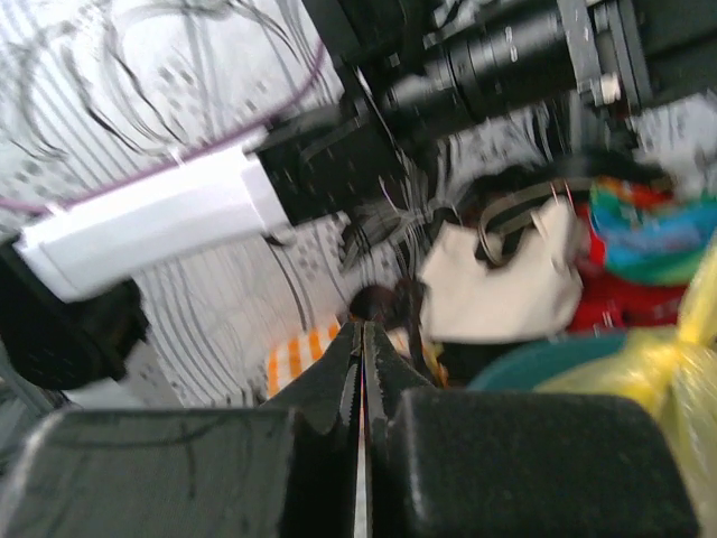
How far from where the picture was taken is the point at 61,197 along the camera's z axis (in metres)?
0.61

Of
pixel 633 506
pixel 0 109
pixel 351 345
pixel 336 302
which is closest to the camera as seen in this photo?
pixel 633 506

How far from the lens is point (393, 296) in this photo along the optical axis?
2.538 feet

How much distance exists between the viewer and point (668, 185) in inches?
25.55

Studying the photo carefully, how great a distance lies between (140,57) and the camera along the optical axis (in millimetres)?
569

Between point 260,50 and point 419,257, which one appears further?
point 419,257

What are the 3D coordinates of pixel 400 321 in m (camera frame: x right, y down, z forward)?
(0.069, 0.078, 0.747)

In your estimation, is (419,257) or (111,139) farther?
(419,257)

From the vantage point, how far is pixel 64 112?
22.48 inches

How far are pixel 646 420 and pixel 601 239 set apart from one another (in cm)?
64.7

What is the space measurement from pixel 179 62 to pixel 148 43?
0.04 m

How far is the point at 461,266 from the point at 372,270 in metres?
0.17

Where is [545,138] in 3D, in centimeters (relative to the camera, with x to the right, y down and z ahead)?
(34.4, -25.4, 80.5)

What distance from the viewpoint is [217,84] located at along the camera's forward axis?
61.0cm

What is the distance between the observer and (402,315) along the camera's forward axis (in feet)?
2.46

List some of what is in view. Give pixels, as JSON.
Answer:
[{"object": "bag", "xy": [661, 364]}]

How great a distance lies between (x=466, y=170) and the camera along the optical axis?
0.79 metres

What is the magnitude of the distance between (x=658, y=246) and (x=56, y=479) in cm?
69.9
